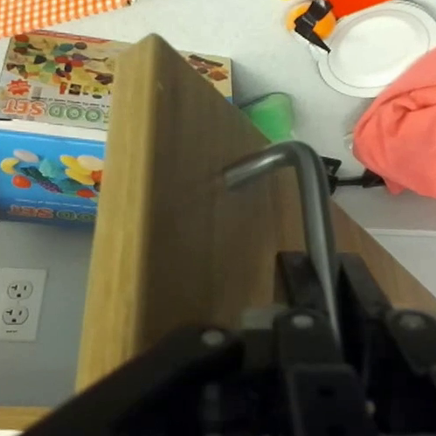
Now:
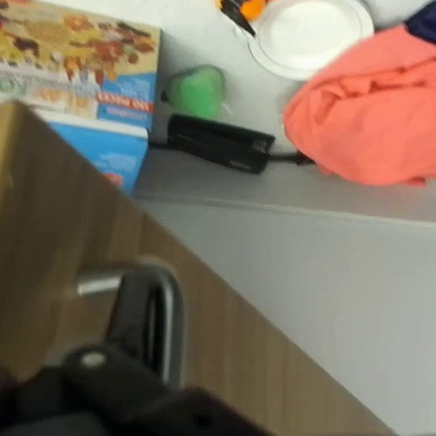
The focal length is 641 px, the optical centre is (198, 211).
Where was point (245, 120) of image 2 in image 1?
[312, 145]
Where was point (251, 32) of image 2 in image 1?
[325, 49]
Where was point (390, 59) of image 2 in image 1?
out of view
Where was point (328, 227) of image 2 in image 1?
[405, 247]
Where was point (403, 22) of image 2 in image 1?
out of view
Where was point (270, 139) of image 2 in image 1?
[336, 163]
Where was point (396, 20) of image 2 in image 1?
out of view
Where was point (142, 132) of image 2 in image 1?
hidden
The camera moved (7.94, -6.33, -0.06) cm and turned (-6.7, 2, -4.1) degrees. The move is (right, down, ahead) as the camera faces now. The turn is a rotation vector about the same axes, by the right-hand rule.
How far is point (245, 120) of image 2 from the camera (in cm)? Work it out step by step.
Same point in image 1: (312, 145)
Lens distortion: small
Corrected for the turn = (312, 145) rotated by (6.7, -2, 4.1) degrees = (298, 76)
Disparity in x = 298 - 245 = 53 px
Pixels from centre = 298 - 198 = 100 px
Depth = (focal length * move right - pixels from centre * move ahead) / disparity = (641 * 7.94 - 100 * (-0.06)) / 53 = (5089.54 - (-6)) / 53 = 5095.54 / 53 = 96.1 cm
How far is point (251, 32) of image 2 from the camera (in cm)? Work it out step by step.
Same point in image 1: (325, 49)
Lens distortion: small
Corrected for the turn = (325, 49) rotated by (6.7, -2, 4.1) degrees = (320, -23)
Disparity in x = 320 - 251 = 69 px
Pixels from centre = 320 - 198 = 122 px
Depth = (focal length * move right - pixels from centre * move ahead) / disparity = (641 * 7.94 - 122 * (-0.06)) / 69 = (5089.54 - (-7.32)) / 69 = 5096.86 / 69 = 73.9 cm
